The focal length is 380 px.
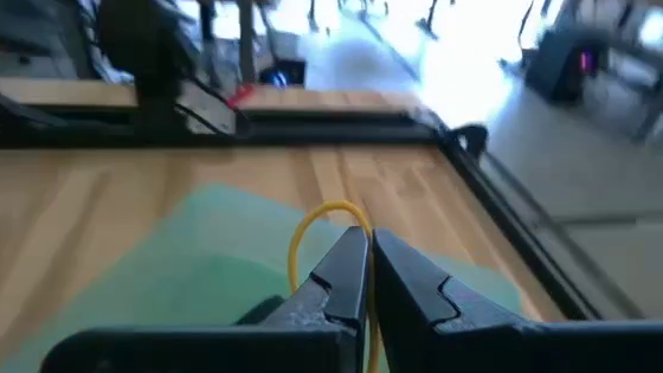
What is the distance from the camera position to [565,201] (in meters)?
1.968

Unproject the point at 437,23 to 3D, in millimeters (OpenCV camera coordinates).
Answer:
(1298, -1999, 4647)

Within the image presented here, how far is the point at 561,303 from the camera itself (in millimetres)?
334

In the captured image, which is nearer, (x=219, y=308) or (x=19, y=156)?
(x=219, y=308)

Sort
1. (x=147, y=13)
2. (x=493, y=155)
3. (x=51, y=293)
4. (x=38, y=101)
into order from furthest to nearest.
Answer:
1. (x=493, y=155)
2. (x=38, y=101)
3. (x=147, y=13)
4. (x=51, y=293)

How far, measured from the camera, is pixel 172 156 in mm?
457

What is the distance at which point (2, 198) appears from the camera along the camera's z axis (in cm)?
37.1

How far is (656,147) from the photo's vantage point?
2608 millimetres

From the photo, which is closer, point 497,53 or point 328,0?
point 497,53

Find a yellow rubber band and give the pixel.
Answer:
[324,223]

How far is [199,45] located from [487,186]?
0.372 m

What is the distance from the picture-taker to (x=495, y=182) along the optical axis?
0.456m

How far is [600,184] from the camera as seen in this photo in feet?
7.043

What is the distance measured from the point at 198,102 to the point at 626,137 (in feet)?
10.487

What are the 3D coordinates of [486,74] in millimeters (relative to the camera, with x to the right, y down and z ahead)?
(1413, -1029, 3469)

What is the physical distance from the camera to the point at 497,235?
1.333 feet

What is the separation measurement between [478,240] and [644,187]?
2.416 metres

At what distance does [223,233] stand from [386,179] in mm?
205
